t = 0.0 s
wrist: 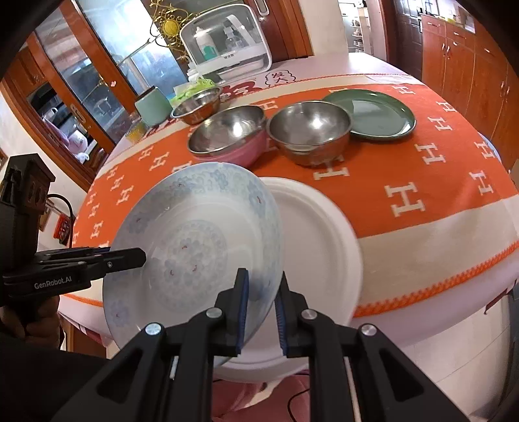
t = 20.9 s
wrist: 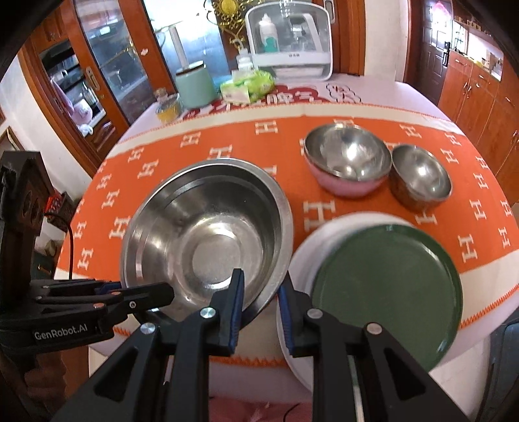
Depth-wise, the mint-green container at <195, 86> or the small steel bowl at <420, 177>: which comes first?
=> The small steel bowl.
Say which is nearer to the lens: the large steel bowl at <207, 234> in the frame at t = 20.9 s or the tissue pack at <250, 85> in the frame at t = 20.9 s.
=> The large steel bowl.
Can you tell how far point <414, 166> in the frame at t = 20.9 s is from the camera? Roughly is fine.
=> Approx. 23 cm.
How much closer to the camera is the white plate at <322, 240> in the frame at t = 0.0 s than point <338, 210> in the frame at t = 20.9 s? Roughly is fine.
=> 7 cm.
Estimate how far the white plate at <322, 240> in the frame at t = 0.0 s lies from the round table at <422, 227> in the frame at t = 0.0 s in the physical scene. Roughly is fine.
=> Approx. 12 cm.
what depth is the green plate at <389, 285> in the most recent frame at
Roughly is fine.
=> Approx. 16 cm.
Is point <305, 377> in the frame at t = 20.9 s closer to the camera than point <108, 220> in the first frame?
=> Yes.
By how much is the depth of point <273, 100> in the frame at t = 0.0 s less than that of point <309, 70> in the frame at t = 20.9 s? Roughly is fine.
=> 9 cm.
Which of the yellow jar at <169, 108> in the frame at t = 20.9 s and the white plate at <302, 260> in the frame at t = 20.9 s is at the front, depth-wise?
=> The white plate.
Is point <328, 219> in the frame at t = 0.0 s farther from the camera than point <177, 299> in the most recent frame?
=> Yes.
